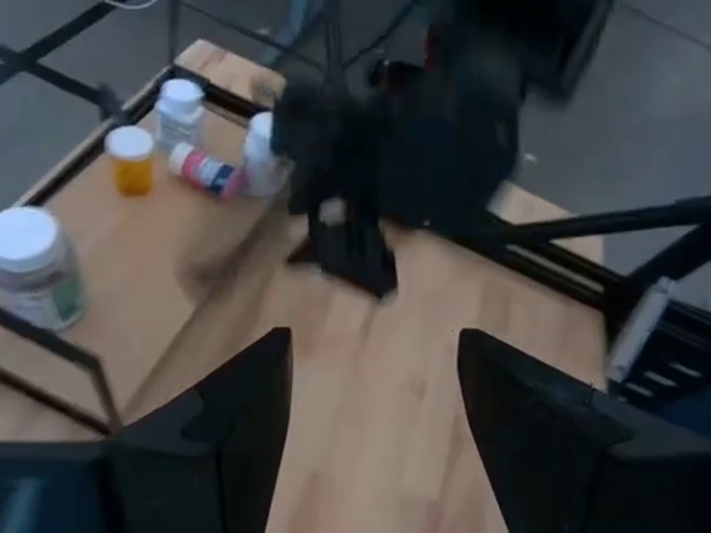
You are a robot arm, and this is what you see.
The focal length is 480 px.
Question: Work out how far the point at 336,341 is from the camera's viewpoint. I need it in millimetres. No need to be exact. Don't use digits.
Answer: five hundred sixty-three millimetres

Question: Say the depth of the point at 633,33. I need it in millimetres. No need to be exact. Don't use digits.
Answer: three thousand seven hundred sixteen millimetres

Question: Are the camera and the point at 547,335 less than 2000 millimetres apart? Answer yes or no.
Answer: yes

